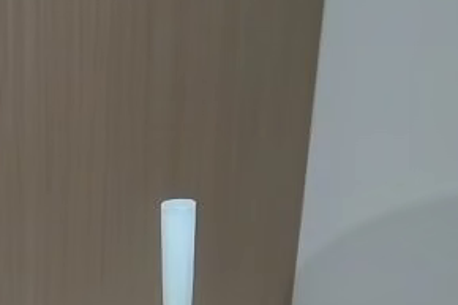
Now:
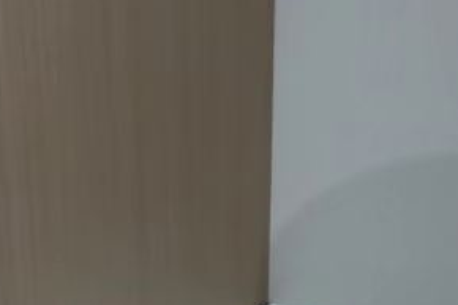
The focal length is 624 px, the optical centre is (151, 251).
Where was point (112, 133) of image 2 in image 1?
[149, 142]
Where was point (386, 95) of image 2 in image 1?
[447, 123]
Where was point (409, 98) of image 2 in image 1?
out of view
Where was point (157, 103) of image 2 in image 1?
[199, 110]
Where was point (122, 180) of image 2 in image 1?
[153, 198]
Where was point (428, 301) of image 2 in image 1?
out of view
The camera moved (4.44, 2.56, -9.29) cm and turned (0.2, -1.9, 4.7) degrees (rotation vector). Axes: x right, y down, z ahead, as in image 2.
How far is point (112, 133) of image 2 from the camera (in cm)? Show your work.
Same point in image 1: (149, 142)
Lens distortion: small
Corrected for the turn = (149, 142) rotated by (-0.2, 1.9, -4.7) degrees = (161, 144)
Disparity in x = 161 − 112 = 49 px
Pixels from centre = 161 − 151 = 10 px
Depth = (focal length × move right − pixels from centre × move ahead) / disparity = (624 × 4.44 − 10 × (-9.29)) / 49 = (2770.56 − (-92.9)) / 49 = 2863.46 / 49 = 58.4 cm
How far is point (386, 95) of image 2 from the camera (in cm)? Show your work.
Same point in image 1: (447, 123)
Lens distortion: small
Corrected for the turn = (447, 123) rotated by (-0.2, 1.9, -4.7) degrees = (461, 98)
Disparity in x = 461 − 386 = 75 px
Pixels from centre = 461 − 151 = 310 px
Depth = (focal length × move right − pixels from centre × move ahead) / disparity = (624 × 4.44 − 310 × (-9.29)) / 75 = (2770.56 − (-2879.9)) / 75 = 5650.46 / 75 = 75.3 cm
